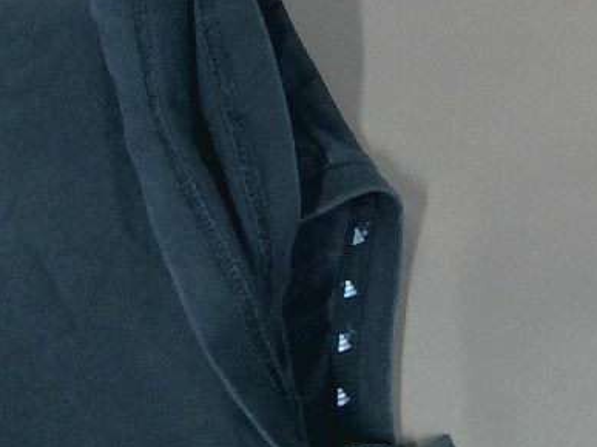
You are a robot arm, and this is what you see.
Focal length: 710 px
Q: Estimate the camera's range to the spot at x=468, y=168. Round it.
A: about 29 cm
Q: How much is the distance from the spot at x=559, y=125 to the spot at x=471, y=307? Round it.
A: about 9 cm
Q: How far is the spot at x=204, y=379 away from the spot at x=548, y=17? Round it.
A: about 21 cm
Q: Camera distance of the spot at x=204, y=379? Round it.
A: about 27 cm
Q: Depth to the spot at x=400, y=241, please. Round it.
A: about 27 cm
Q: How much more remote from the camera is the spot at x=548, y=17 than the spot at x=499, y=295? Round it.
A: about 4 cm
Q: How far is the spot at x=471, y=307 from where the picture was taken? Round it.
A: about 27 cm
